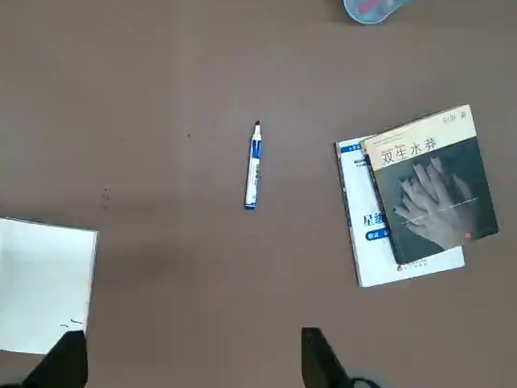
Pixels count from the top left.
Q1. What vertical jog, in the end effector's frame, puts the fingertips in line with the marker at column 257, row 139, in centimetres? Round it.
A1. up 10

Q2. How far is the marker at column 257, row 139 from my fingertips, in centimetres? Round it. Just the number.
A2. 44

